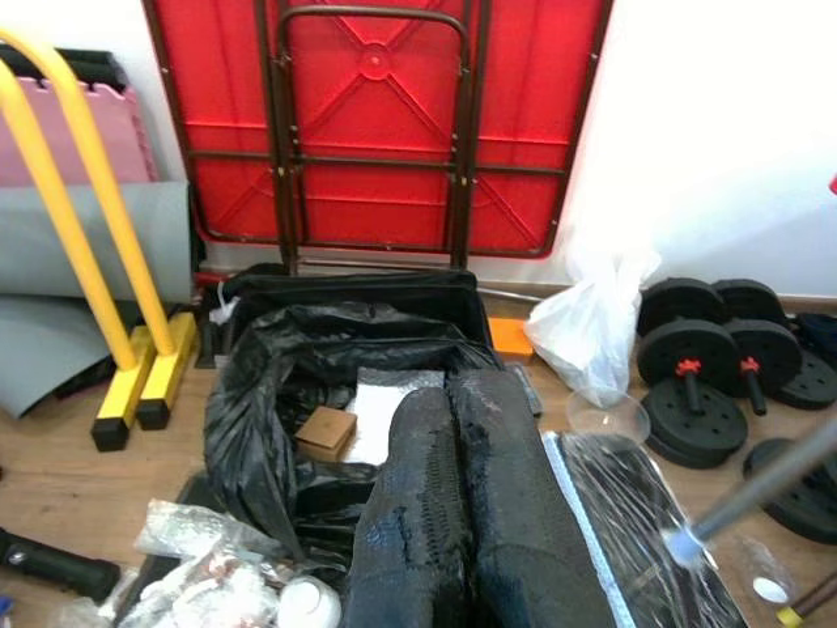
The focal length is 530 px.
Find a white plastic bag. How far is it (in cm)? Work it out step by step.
Pixel: (580, 330)
Edge pixels: (569, 386), (602, 252)
Span in the image = sqrt((602 - 569)^2 + (386 - 252)^2) = 138 px
Physical span ≈ 31.9 cm
Depth = focal length * physical span / span in the image = 530 * 31.9 / 138 = 122.5 cm
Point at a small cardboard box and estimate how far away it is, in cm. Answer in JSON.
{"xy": [323, 437], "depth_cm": 90.7}
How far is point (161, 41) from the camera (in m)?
1.001
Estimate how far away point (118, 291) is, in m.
1.083
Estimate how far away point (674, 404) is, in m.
1.138
